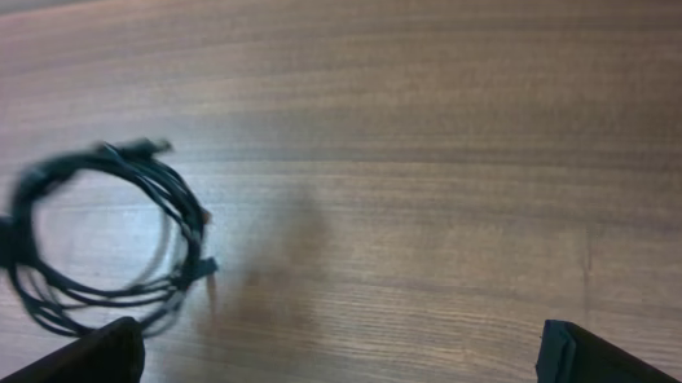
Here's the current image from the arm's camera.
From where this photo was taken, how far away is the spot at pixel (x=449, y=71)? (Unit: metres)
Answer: It's about 0.357 m away.
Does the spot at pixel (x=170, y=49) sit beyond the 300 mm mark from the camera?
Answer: yep
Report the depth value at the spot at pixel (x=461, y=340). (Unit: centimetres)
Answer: 28.4 cm.
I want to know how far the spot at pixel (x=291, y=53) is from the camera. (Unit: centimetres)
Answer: Estimated at 41.1 cm.
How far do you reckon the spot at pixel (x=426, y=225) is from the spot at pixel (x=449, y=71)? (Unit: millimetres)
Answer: That's roughly 137 mm.
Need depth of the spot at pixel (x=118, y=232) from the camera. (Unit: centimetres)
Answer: Roughly 39.4 cm.
